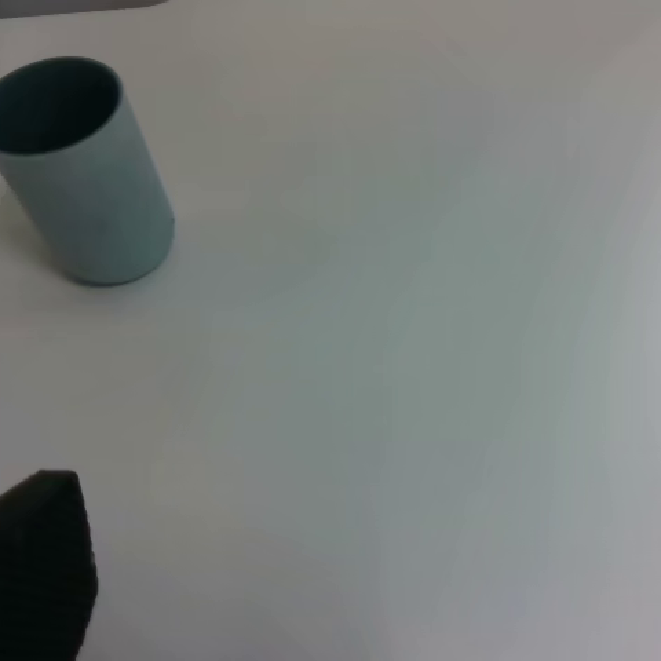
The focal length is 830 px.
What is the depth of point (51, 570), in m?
0.106
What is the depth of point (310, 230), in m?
0.460
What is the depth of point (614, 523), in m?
0.353
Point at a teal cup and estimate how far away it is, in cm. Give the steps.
Pixel: (77, 171)
Edge pixels: (17, 199), (146, 145)
Span in pixels = sqrt((146 - 17)**2 + (199 - 145)**2) = 140 px
Physical span ~ 6.4 cm
Depth = focal length * physical span / span in pixels = 830 * 6.4 / 140 = 37.9 cm
